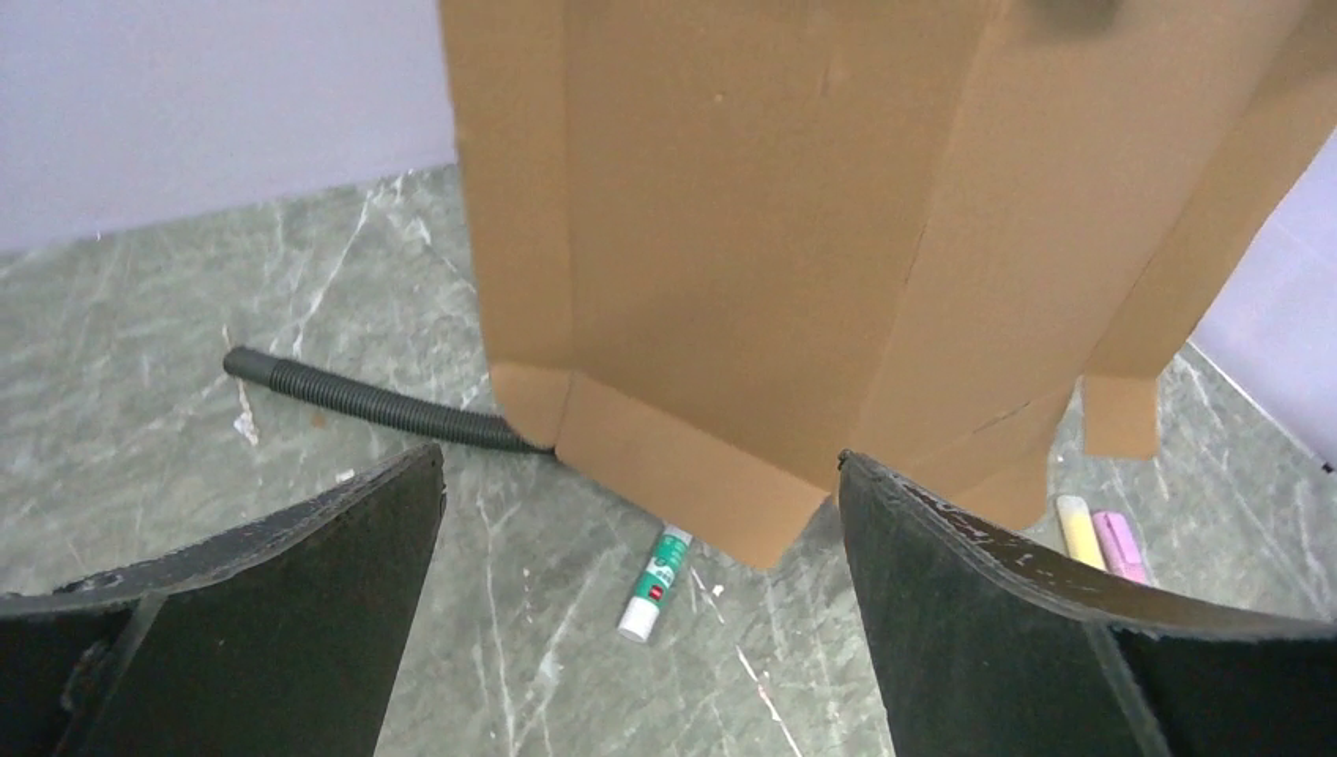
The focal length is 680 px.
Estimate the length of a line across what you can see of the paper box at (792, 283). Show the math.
Actual size ≈ 45.3 cm
Opposite edges: (478, 283), (1219, 283)
Apparent size = 1219 - 478 = 741 px
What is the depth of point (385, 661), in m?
0.120
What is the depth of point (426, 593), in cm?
42.3
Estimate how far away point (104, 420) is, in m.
0.441
